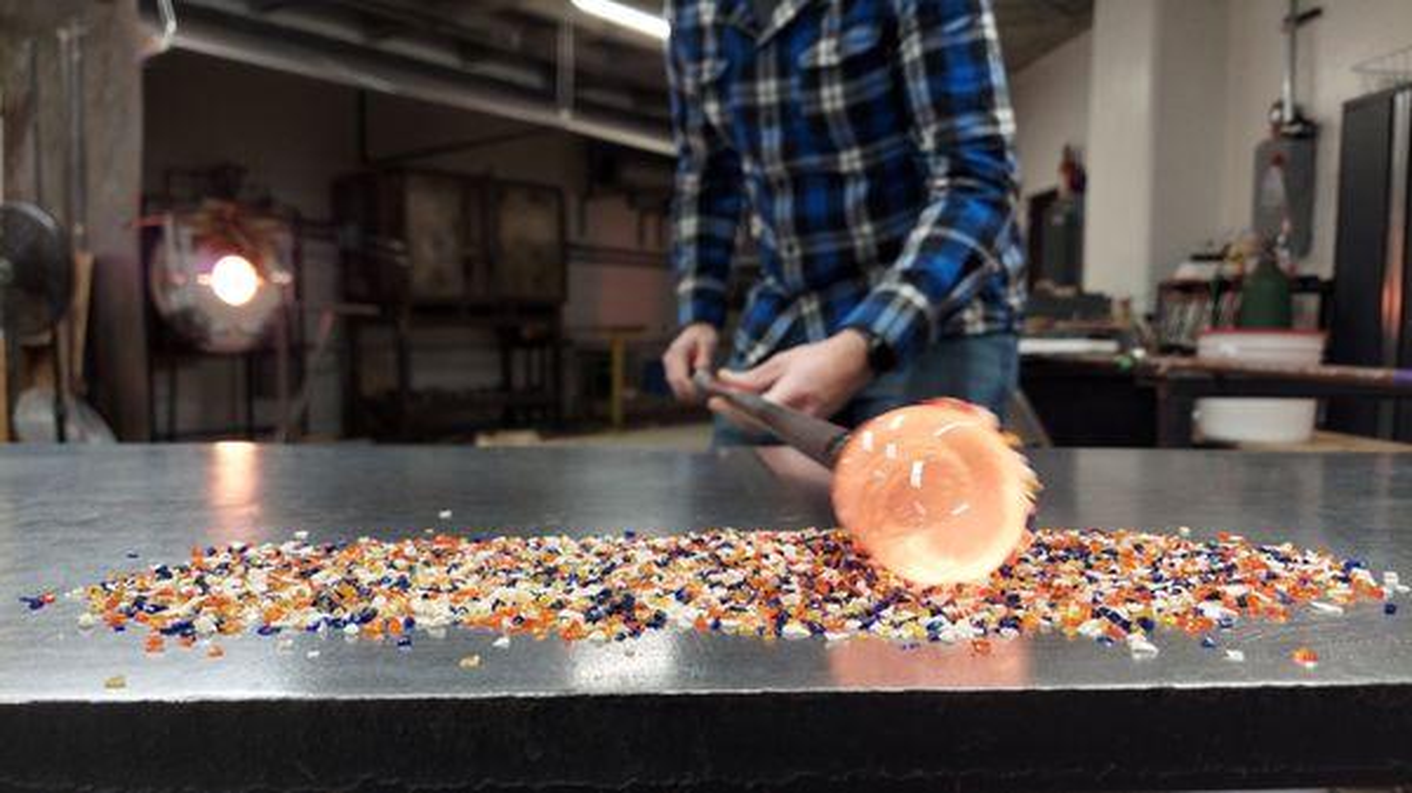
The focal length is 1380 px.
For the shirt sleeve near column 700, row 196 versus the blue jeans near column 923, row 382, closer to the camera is the blue jeans.
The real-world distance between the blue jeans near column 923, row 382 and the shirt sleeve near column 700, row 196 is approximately 50 cm.
